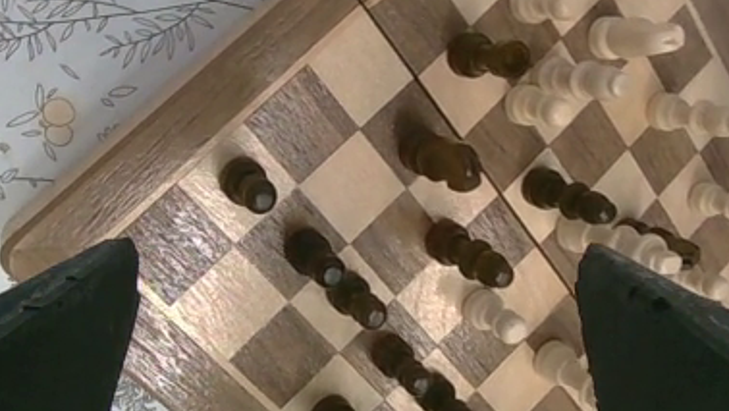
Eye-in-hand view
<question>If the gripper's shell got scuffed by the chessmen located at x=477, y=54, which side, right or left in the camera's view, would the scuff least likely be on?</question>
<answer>left</answer>
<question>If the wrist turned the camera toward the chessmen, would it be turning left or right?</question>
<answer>right</answer>
